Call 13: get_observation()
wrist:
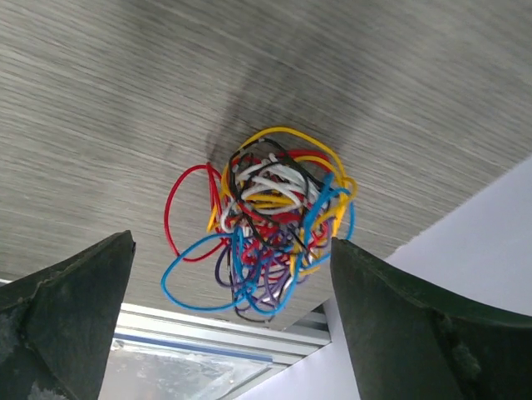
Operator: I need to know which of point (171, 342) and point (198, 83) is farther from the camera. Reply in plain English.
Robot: Between point (171, 342) and point (198, 83), the object deeper in the scene is point (171, 342).
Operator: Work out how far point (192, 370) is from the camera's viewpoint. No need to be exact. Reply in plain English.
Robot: Point (192, 370) appears at a camera distance of 389 mm.
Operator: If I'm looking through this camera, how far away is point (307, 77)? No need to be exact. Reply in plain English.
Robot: Measured from the camera, point (307, 77) is 146 mm away.
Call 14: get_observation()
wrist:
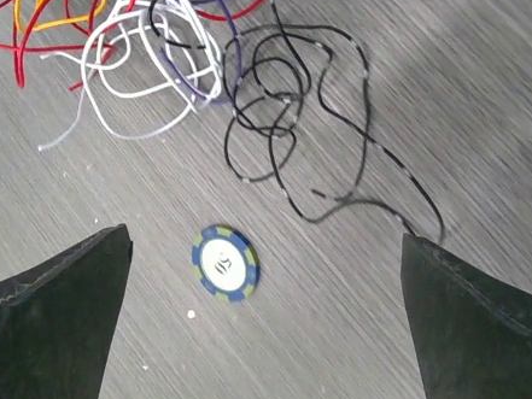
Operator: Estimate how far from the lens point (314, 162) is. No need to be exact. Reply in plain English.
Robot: Point (314, 162) appears at a camera distance of 224 mm.
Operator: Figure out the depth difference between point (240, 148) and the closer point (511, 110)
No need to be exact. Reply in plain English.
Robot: Compared with point (511, 110), point (240, 148) is farther from the lens by 64 mm.
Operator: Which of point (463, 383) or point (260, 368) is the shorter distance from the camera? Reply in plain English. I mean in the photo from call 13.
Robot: Comparing how far point (463, 383) and point (260, 368) are from the camera, the nearer is point (463, 383).
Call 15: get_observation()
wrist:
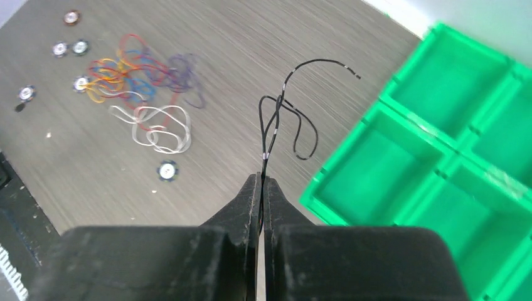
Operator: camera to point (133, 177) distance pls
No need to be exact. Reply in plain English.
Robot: The camera is separated from point (133, 177) by 506 mm.
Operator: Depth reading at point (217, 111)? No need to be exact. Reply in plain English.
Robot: Point (217, 111) lies at roughly 500 mm from the camera.
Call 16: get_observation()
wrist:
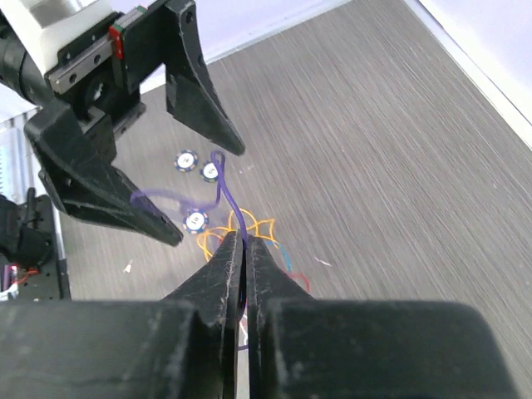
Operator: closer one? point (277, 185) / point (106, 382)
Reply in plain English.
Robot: Between point (106, 382) and point (277, 185), the nearer to the camera turns out to be point (106, 382).
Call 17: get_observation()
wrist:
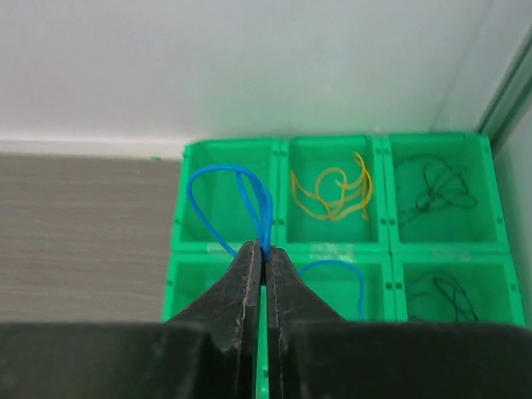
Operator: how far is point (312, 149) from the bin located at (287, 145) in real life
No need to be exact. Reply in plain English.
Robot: Between the bin located at (287, 145) and point (312, 149), the distance is 59 mm.
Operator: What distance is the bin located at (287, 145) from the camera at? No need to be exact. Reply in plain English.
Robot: From where the picture was taken, the bin located at (287, 145) is about 513 mm away.
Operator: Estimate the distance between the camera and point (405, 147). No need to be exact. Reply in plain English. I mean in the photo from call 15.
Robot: By my estimate, point (405, 147) is 420 mm from the camera.
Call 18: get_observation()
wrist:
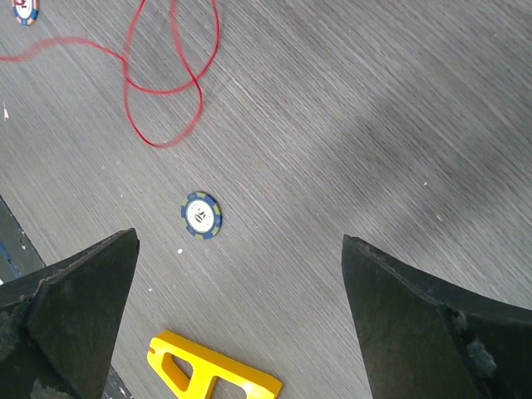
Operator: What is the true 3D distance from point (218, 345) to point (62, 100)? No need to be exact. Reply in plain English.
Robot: The distance of point (218, 345) from point (62, 100) is about 282 mm.
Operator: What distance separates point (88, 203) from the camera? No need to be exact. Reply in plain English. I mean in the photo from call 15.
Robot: Point (88, 203) appears at a camera distance of 513 mm.
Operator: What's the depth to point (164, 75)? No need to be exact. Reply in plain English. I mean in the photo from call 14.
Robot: Point (164, 75) has a depth from the camera of 252 mm.
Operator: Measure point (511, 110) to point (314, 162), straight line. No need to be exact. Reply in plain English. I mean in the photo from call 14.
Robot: The vector from point (511, 110) to point (314, 162) has a length of 81 mm.
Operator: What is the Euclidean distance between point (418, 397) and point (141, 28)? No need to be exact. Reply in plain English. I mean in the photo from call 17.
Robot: Measured point to point, point (418, 397) and point (141, 28) are 477 mm apart.
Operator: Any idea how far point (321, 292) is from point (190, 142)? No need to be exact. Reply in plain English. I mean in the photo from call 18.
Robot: Point (190, 142) lies at a distance from point (321, 292) of about 154 mm.
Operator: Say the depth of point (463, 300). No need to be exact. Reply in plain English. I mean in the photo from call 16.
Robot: Point (463, 300) sits 454 mm from the camera.
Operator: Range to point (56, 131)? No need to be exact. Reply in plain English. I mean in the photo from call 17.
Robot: The estimated depth of point (56, 131) from the camera is 647 mm.
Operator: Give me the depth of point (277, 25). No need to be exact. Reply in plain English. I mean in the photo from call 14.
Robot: The estimated depth of point (277, 25) from the camera is 216 mm.
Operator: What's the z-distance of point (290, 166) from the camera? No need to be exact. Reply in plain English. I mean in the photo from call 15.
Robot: The depth of point (290, 166) is 457 mm.
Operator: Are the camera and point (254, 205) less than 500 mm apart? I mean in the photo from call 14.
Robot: Yes.
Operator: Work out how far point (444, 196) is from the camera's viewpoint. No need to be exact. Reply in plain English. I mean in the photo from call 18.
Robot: The camera depth at point (444, 196) is 215 mm.
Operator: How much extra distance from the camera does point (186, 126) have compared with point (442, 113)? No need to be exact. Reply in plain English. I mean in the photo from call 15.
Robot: Seen from the camera, point (186, 126) lies further off than point (442, 113) by about 79 mm.
